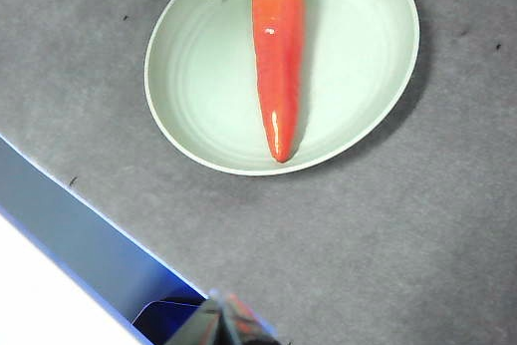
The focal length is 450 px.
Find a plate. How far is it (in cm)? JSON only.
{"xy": [194, 92], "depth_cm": 35.7}
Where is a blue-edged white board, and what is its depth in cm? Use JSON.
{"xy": [16, 281], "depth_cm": 38.8}
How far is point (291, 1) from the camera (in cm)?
31.7
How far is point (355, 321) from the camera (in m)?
0.28
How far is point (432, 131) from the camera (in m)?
0.30
